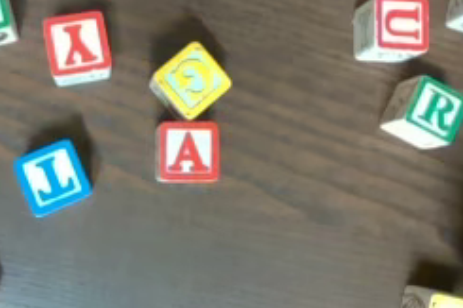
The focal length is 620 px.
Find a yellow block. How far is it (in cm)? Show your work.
Position in the image: (191, 82)
Edge pixels: (165, 103), (215, 62)
Size in the image = sqrt((215 - 165)^2 + (103 - 62)^2) = 65 px
Real size: about 3.3 cm
Distance = focal length * real size / size in the image = 620 * 3.3 / 65 = 31.5 cm
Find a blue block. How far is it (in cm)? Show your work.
Position in the image: (51, 176)
Edge pixels: (39, 149), (64, 206)
Size in the image = sqrt((64 - 39)^2 + (206 - 149)^2) = 62 px
Real size: about 3.1 cm
Distance = focal length * real size / size in the image = 620 * 3.1 / 62 = 31.0 cm
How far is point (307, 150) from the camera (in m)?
0.349
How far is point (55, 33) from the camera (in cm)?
30.6
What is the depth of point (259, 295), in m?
0.341
